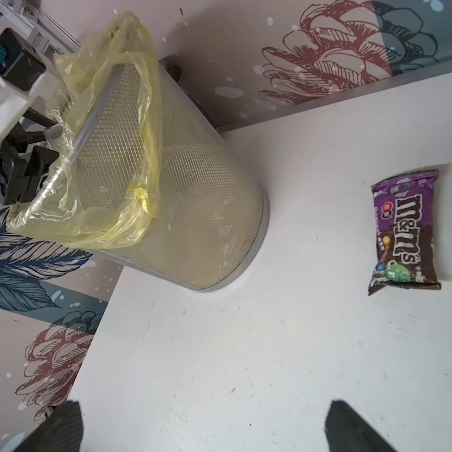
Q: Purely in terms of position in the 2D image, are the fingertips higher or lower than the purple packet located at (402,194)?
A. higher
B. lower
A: B. lower
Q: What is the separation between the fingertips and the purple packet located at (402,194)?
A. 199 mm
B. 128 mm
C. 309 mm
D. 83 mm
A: C. 309 mm
